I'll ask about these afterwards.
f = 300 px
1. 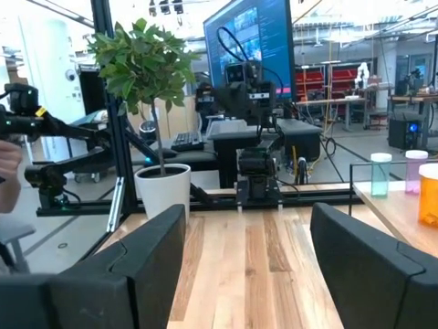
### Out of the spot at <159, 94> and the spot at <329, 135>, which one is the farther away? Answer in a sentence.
Of the spot at <159, 94> and the spot at <329, 135>, the one with the larger depth is the spot at <329, 135>.

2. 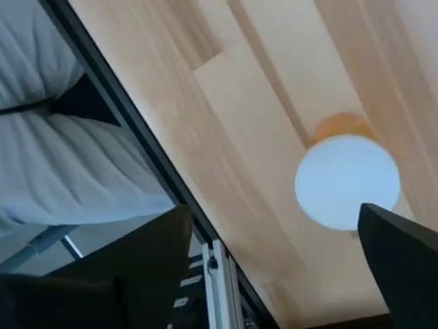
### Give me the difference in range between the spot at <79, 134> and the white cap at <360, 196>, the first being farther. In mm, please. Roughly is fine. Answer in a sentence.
Relative to the camera, the spot at <79, 134> is deeper than the white cap at <360, 196> by 492 mm.

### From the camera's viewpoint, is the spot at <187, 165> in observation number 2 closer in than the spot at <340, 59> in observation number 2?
Nope.

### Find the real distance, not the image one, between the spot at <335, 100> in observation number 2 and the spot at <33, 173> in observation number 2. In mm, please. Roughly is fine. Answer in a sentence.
The 3D distance between the spot at <335, 100> in observation number 2 and the spot at <33, 173> in observation number 2 comes to 615 mm.

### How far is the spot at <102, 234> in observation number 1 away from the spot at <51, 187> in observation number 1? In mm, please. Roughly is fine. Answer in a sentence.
A string stretched from the spot at <102, 234> in observation number 1 to the spot at <51, 187> in observation number 1 would measure 254 mm.

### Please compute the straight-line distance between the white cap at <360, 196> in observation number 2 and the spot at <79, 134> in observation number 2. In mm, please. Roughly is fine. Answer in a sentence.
Measured in 3D, the distance from the white cap at <360, 196> in observation number 2 to the spot at <79, 134> in observation number 2 is 600 mm.

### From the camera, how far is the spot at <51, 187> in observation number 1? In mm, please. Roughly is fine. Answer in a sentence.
The distance from the camera to the spot at <51, 187> in observation number 1 comes out to 843 mm.

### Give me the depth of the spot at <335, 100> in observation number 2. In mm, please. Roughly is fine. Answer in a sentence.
From where the picture was taken, the spot at <335, 100> in observation number 2 is about 174 mm away.

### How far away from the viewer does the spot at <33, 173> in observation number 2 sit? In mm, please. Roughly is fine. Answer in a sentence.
The camera is separated from the spot at <33, 173> in observation number 2 by 610 mm.

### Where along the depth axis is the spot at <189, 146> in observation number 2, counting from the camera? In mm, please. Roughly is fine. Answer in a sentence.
The spot at <189, 146> in observation number 2 has a depth from the camera of 224 mm.

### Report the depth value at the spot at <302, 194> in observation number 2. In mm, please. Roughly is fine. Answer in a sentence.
Along the camera's viewing axis, the spot at <302, 194> in observation number 2 is 134 mm out.

